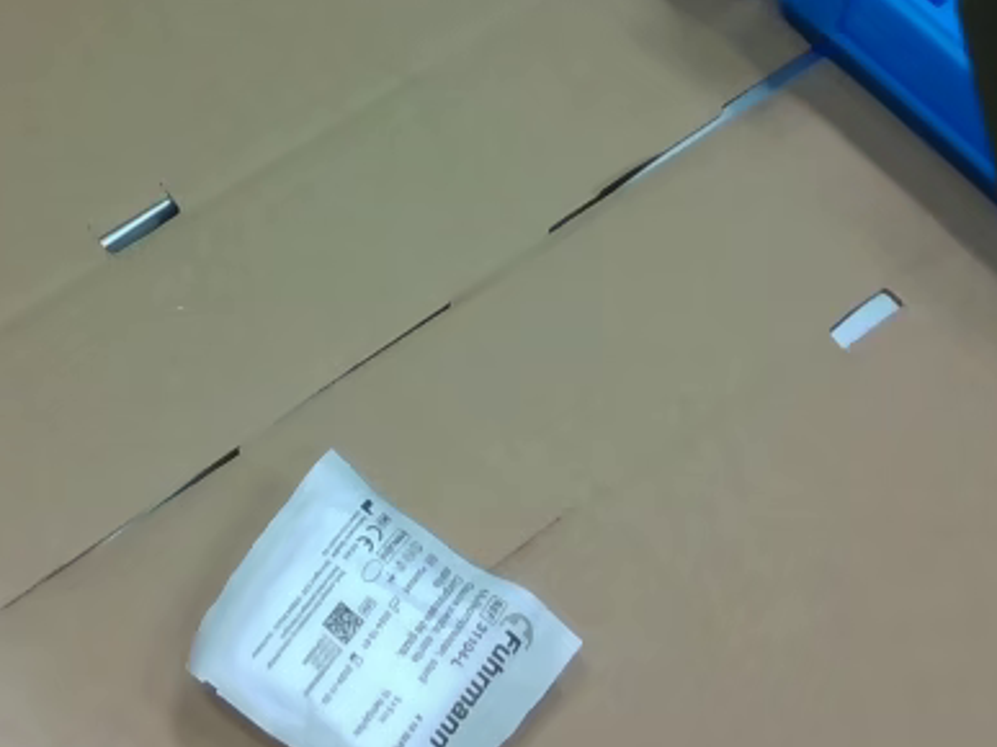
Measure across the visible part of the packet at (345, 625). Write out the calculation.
Real size ≈ 8.2 cm
Opposite edges: (249, 552), (504, 745)
Size in pixels = √((504 − 249)² + (745 − 552)²) = 320 px
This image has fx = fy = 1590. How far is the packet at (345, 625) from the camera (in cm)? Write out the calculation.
Distance = focal length × real size / size in pixels = 1590 × 8.2 / 320 = 40.7 cm
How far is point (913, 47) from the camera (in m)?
0.51
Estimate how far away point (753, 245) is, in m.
0.52
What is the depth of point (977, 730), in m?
0.44
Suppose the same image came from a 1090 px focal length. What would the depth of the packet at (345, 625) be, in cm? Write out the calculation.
Distance = focal length × real size / size in pixels = 1090 × 8.2 / 320 = 27.9 cm
